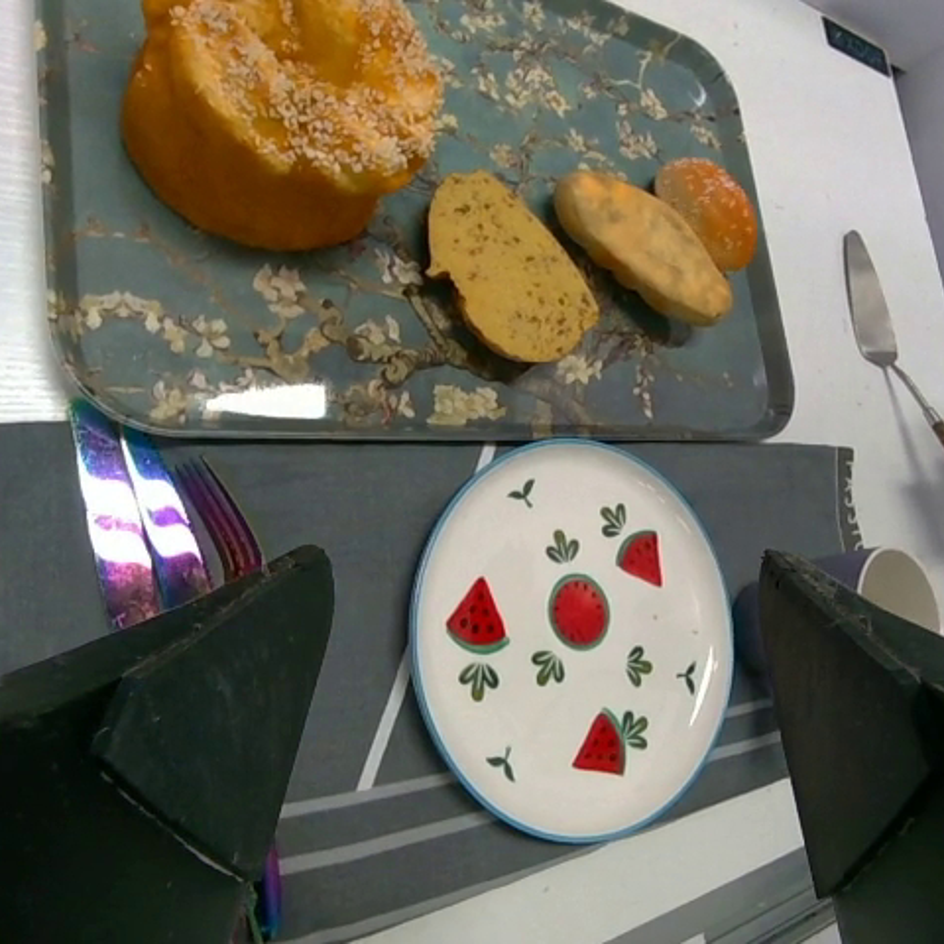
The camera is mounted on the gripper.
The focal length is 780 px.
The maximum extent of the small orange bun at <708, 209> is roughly 82 millimetres.
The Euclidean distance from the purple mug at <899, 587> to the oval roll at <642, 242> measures 253 millimetres.
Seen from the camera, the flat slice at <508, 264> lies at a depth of 409 millimetres.
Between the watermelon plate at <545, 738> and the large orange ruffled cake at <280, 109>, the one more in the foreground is the large orange ruffled cake.
